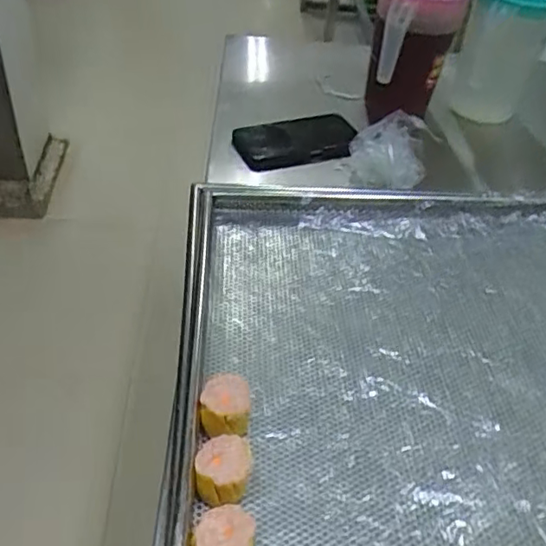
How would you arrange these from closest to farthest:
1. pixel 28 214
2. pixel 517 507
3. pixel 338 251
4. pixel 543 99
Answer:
pixel 517 507 → pixel 338 251 → pixel 543 99 → pixel 28 214

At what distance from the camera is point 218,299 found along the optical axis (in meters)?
0.521

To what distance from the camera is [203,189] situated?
61.6cm

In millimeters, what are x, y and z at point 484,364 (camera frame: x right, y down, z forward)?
(183, 80, 494)

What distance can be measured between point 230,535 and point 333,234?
354 mm

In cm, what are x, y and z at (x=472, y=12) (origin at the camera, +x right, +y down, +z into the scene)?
(27.8, -36.4, 80.4)

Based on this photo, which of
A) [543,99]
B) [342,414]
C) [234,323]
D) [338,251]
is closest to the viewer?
[342,414]

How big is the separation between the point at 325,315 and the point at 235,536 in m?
0.236

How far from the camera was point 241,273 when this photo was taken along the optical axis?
564mm

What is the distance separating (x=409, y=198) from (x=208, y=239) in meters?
0.237

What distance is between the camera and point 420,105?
34.02 inches

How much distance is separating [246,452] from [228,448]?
0.013m

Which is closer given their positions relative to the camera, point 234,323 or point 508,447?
point 508,447

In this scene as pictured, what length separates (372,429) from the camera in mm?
434

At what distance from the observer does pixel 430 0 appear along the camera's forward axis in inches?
27.80

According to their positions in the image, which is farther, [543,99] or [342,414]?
[543,99]

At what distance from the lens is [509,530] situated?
0.377 meters

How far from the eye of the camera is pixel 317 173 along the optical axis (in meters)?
0.735

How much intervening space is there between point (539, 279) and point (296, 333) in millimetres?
265

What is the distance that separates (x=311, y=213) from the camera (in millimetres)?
633

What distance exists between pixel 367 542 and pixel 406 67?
2.080 ft

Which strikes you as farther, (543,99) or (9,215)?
(9,215)

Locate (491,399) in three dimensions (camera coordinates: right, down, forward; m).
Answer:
(0.179, 0.104, 0.466)
